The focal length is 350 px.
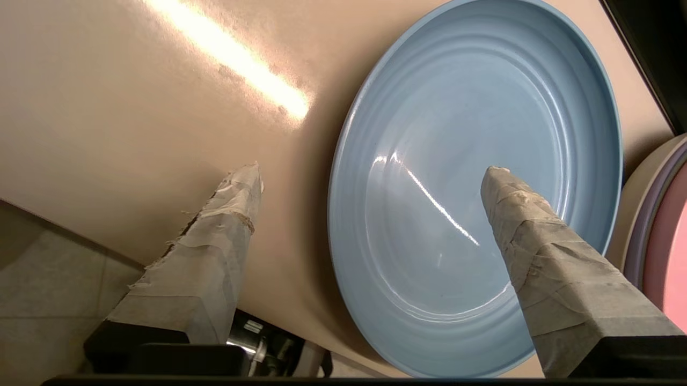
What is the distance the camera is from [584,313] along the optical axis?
72mm

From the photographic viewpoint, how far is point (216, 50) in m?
0.137

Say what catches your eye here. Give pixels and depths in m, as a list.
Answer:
- dish (472,161): 0.199 m

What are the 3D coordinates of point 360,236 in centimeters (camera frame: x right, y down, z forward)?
(0.8, 1.8, 17.2)

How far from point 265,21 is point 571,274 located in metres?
0.140

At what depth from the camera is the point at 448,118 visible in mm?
187

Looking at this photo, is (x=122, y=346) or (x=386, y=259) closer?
(x=122, y=346)

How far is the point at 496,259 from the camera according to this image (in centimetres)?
21.9

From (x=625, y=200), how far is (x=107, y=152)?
30.3cm

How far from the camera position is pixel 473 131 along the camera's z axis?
196mm

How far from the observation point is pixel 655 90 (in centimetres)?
26.5

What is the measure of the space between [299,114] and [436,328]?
13.8cm

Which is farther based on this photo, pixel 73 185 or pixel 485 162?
pixel 485 162

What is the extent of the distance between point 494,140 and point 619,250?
12.2cm

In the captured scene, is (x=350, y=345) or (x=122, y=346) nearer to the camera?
(x=122, y=346)

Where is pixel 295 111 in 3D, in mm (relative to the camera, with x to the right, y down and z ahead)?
(-22, -39, 153)

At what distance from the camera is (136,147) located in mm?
131

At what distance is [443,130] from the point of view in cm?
18.7
